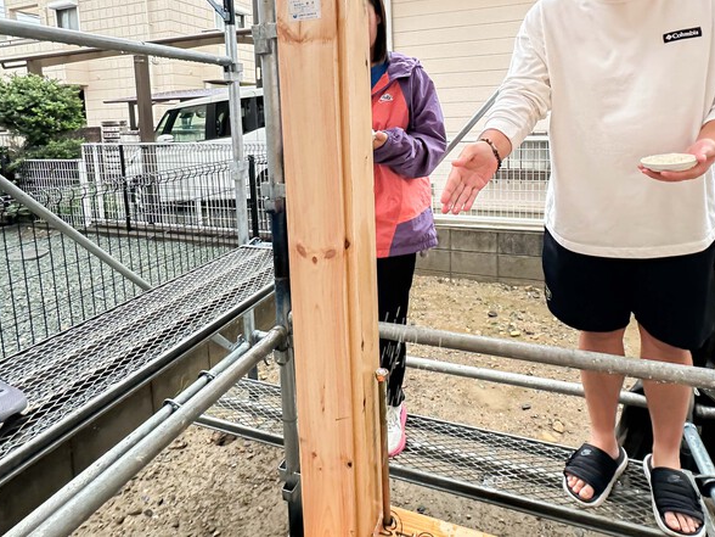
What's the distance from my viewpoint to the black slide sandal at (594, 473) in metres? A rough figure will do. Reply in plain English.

The camera depth at the black slide sandal at (594, 473) is 1.8 m.

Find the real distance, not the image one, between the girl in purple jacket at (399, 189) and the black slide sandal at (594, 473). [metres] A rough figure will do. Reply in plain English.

The black slide sandal at (594, 473) lies at a distance from the girl in purple jacket at (399, 189) of about 1.0 m.

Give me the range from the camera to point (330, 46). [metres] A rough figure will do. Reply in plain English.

Seen from the camera, point (330, 46) lies at a depth of 1.3 m.

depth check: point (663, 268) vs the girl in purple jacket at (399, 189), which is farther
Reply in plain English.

Of point (663, 268) and the girl in purple jacket at (399, 189), the more distant from the viewpoint is the girl in purple jacket at (399, 189).

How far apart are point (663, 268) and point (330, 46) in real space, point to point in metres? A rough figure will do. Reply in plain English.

The Euclidean distance from point (663, 268) to point (330, 46) measures 1.0 m.

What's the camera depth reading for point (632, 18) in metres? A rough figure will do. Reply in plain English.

Point (632, 18) has a depth from the camera of 1.5 m.

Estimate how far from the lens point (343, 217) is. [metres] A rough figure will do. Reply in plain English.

From the lens, point (343, 217) is about 1.4 m away.

